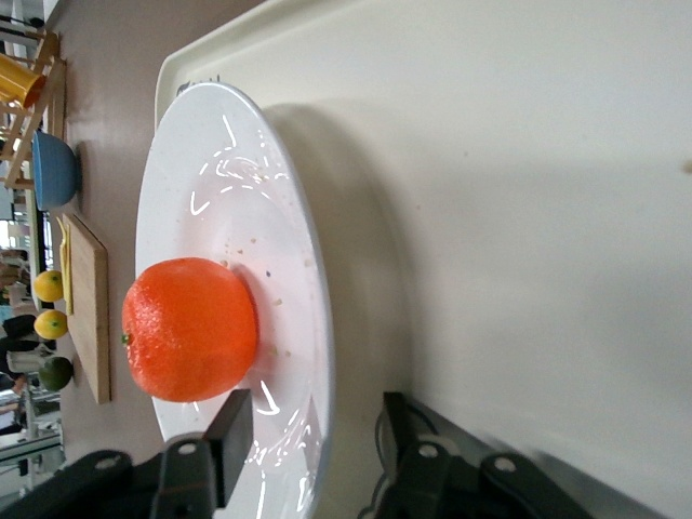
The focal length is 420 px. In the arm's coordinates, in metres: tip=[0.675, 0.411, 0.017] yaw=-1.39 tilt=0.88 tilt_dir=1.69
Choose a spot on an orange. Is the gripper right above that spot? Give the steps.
Orange: pixel (188, 308)
Going straight down, the gripper lands at: (346, 404)
Error right in the image: about -0.060 m
Error up in the image: about 0.037 m
Image right, in the arm's axes = (cos(yaw), sin(yaw)) = (cos(-1.39), sin(-1.39)) = (0.180, -0.984)
Image up, in the arm's axes = (-sin(yaw), cos(yaw)) = (0.984, 0.180)
Move = error right * image right + error up * image up = -0.060 * (0.180, -0.984) + 0.037 * (0.984, 0.180) = (0.026, 0.066) m
New position = tip + move = (0.675, 0.411) + (0.026, 0.066) = (0.701, 0.477) m
Distance to move = sqrt(0.026^2 + 0.066^2) = 0.071 m
Lined up (within 0.02 m)? 0.071 >= 0.02, so no
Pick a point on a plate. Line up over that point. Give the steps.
Plate: pixel (222, 199)
Going straight down, the gripper lands at: (346, 404)
Error right in the image: about -0.084 m
Error up in the image: about 0.089 m
Image right, in the arm's axes = (cos(yaw), sin(yaw)) = (cos(-1.39), sin(-1.39)) = (0.180, -0.984)
Image up, in the arm's axes = (-sin(yaw), cos(yaw)) = (0.984, 0.180)
Move = error right * image right + error up * image up = -0.084 * (0.180, -0.984) + 0.089 * (0.984, 0.180) = (0.072, 0.099) m
New position = tip + move = (0.675, 0.411) + (0.072, 0.099) = (0.747, 0.510) m
Distance to move = sqrt(0.072^2 + 0.099^2) = 0.122 m
Lined up to begin with (within 0.02 m)? 0.122 >= 0.02, so no
